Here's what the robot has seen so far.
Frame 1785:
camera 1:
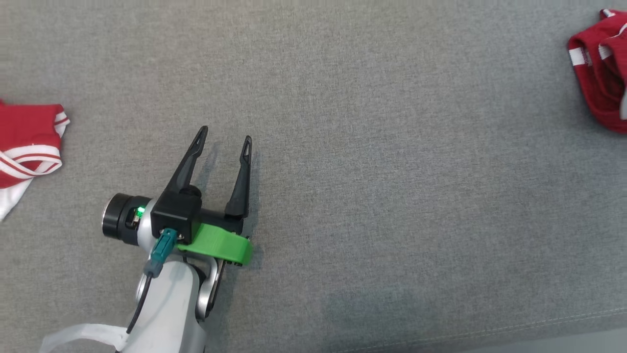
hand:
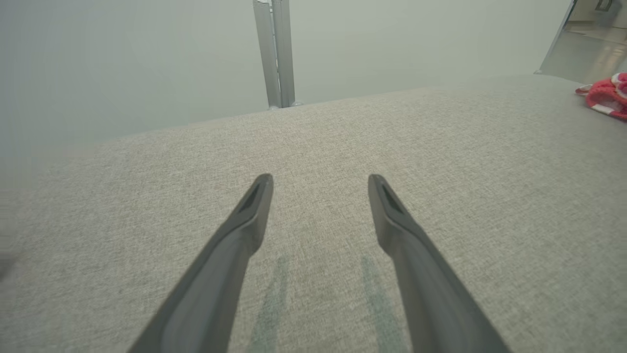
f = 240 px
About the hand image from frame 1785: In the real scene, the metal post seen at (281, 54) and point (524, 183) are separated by 0.532 metres, point to point.
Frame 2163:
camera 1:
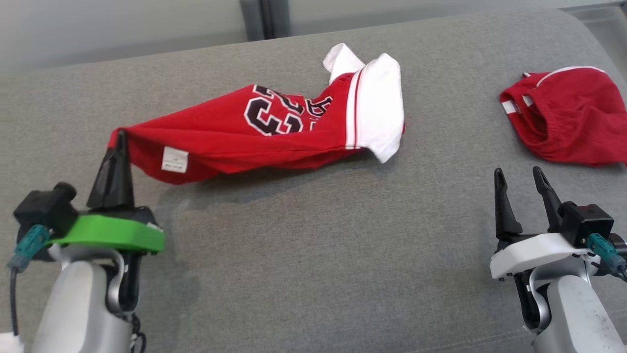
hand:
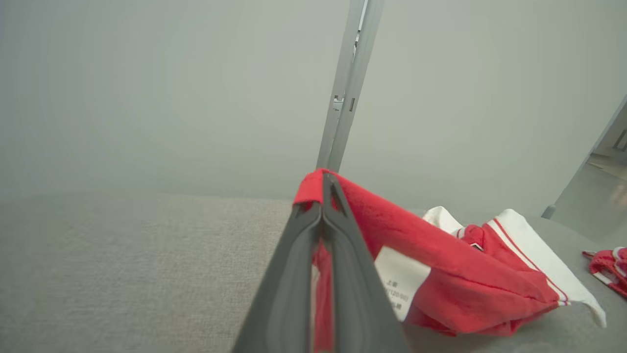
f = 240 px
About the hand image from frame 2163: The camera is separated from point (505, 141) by 0.760 metres.
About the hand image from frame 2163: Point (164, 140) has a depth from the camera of 0.587 metres.
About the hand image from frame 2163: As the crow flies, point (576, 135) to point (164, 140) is 1.314 metres.
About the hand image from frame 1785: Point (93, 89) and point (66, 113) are 0.080 metres apart.
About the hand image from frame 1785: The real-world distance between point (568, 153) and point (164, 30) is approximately 0.637 metres.
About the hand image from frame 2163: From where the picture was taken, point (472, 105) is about 0.684 metres away.
